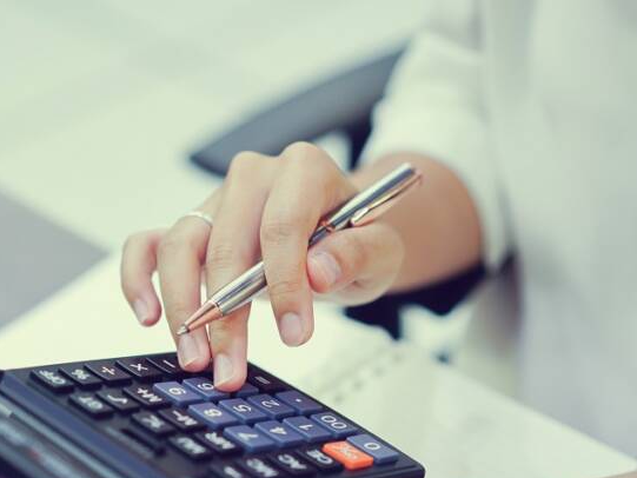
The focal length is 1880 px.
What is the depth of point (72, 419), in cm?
63.1
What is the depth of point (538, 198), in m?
0.919
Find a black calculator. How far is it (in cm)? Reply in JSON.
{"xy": [145, 438], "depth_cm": 62.9}
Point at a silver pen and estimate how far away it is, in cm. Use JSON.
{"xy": [325, 228], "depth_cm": 75.3}
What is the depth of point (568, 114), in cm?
89.5
